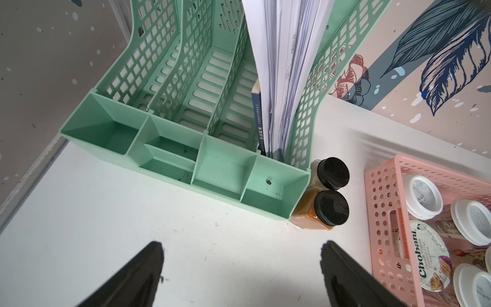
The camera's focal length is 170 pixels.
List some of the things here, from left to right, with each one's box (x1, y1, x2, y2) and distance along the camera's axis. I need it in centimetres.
1. green plastic desk organizer: [60, 0, 390, 220]; 32.3 cm
2. white paper stack: [242, 0, 334, 161]; 13.8 cm
3. dark blue book: [251, 79, 266, 156]; 17.3 cm
4. glass jar with black lid: [290, 188, 349, 229]; 22.6 cm
5. glass jar with black lid: [309, 157, 350, 190]; 24.2 cm
6. pink plastic basket: [365, 155, 491, 307]; 30.4 cm
7. Chobani yogurt cup: [393, 220, 452, 292]; 27.3 cm
8. white-lidded plastic container: [403, 175, 443, 220]; 29.5 cm

